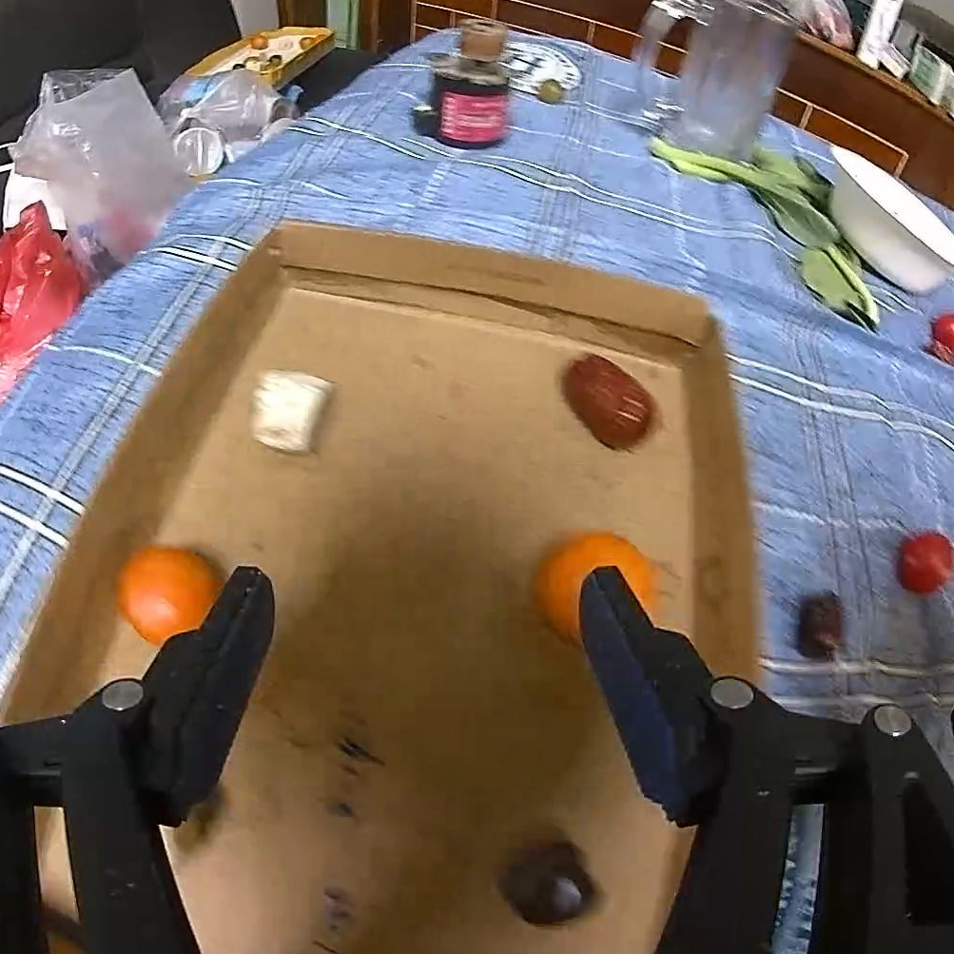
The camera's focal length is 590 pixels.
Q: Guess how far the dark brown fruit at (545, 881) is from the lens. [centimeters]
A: 11.7
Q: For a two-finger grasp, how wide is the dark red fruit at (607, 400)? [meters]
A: 0.028
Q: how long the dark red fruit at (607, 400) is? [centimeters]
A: 4.3
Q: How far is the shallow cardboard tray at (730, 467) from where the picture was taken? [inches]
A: 7.6
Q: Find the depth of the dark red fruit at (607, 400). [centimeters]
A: 21.6
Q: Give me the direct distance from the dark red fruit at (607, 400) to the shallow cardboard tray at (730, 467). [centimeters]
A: 5.4
